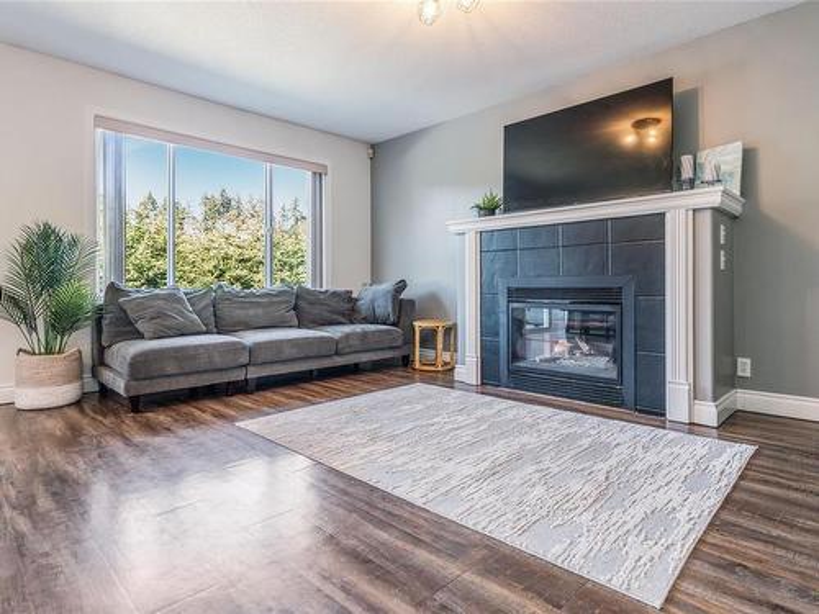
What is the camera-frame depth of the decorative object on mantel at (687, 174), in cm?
301.0
